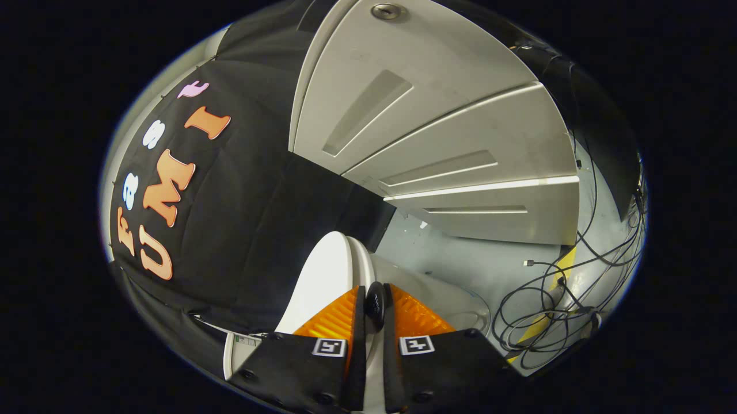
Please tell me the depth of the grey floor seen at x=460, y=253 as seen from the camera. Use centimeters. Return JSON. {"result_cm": 63.8}
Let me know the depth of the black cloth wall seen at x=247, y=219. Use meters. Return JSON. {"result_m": 0.791}
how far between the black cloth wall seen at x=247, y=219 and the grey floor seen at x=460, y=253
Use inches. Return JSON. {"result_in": 38.2}
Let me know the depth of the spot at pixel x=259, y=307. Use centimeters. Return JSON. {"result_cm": 89.3}
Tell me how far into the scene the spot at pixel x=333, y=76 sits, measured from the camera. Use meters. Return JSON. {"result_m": 0.122}
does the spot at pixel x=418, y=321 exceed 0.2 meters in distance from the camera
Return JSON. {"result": false}
